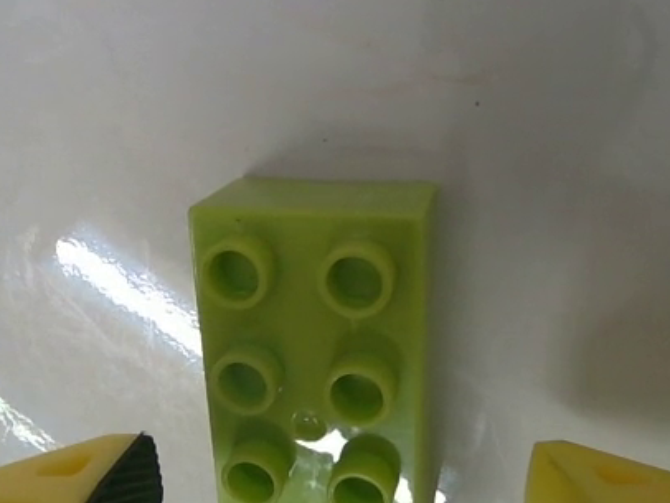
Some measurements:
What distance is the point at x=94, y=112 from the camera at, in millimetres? 106 millimetres.
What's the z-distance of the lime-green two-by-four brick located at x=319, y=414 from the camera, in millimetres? 92 millimetres.
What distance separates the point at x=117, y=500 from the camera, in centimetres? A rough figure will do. 8 centimetres.
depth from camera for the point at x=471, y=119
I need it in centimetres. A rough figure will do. 9 centimetres.
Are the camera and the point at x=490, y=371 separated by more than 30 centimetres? No.
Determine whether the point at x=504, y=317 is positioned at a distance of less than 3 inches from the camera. No.
